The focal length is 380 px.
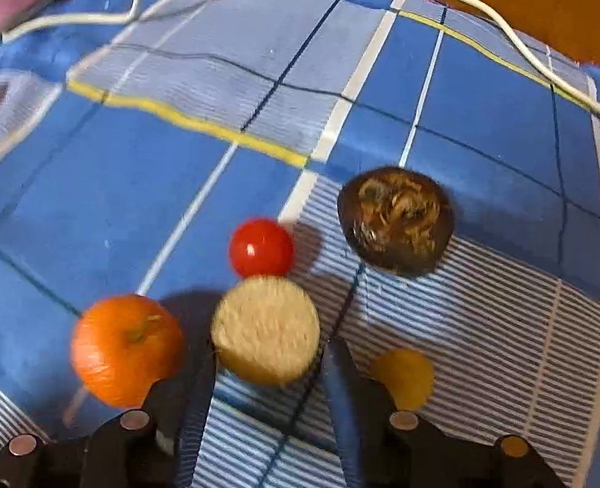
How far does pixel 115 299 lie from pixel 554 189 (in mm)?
217

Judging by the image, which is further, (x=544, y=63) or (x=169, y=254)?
(x=544, y=63)

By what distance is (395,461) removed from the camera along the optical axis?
0.07m

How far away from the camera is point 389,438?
76 millimetres

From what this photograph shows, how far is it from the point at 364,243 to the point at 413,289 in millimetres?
31

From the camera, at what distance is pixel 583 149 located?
192 mm

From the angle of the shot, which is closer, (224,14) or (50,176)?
(50,176)

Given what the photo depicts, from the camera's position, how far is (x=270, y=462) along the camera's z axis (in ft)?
0.39

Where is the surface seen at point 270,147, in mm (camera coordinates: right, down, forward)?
(-14, -46, 177)

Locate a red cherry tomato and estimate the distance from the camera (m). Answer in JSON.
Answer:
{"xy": [261, 248], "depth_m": 0.133}

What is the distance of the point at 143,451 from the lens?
0.07 metres

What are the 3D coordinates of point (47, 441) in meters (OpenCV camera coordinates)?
(-0.098, 0.079, 0.110)

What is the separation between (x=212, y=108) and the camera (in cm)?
18.7

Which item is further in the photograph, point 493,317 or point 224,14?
point 224,14

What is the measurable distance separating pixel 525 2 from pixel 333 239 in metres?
0.28

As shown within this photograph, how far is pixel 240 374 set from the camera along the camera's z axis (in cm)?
11.2

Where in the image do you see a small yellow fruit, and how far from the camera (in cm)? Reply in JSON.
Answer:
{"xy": [403, 375], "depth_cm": 11.8}

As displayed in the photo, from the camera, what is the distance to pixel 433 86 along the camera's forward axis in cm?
20.1

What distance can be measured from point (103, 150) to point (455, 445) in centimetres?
19.4
